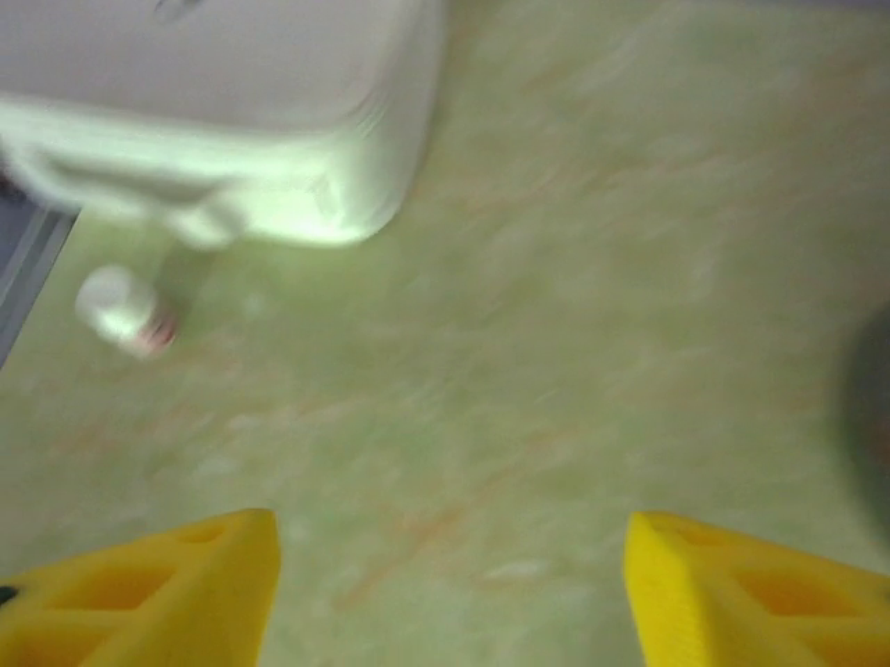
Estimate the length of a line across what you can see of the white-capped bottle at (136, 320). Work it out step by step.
Physical size ≈ 5.4 cm
Endpoints: (84, 280), (168, 344)
Apparent size = √((168 − 84)² + (344 − 280)²) = 106 px
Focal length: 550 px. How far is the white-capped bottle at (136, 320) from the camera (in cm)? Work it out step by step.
Distance from the camera = focal length × physical size / apparent size = 550 × 5.4 / 106 = 28.0 cm
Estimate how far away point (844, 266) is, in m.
0.323
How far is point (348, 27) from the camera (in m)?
0.280
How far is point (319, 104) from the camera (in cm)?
25.7
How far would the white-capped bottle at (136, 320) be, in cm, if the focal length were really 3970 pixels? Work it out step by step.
Distance from the camera = focal length × physical size / apparent size = 3970 × 5.4 / 106 = 202.2 cm
